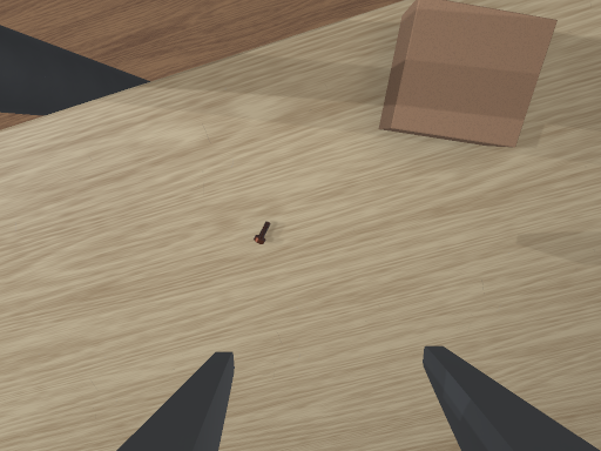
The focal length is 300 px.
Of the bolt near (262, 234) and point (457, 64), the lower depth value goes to point (457, 64).
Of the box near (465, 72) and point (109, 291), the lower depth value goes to the box near (465, 72).
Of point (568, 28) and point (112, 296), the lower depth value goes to point (568, 28).
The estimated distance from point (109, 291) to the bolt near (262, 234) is eighteen centimetres.
